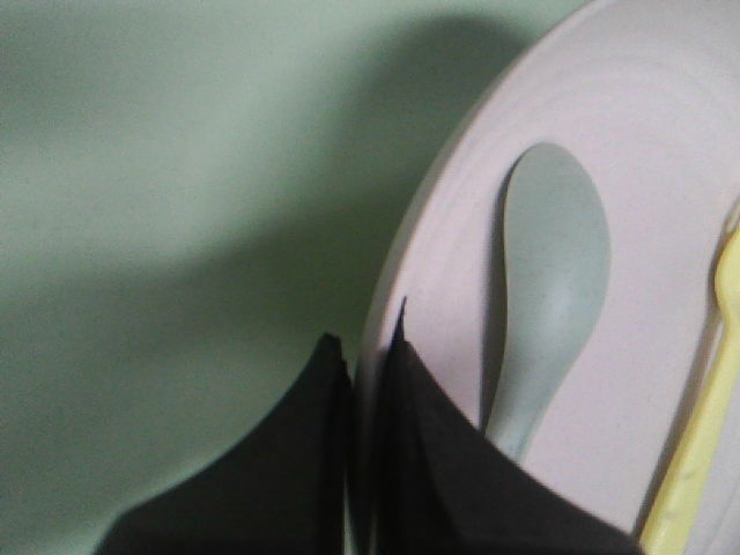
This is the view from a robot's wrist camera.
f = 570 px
1. how long the spoon at (556,231) in real life
Answer in centimeters.
7.6
2. Say the depth of the spoon at (556,231). Answer in centimeters.
15.8
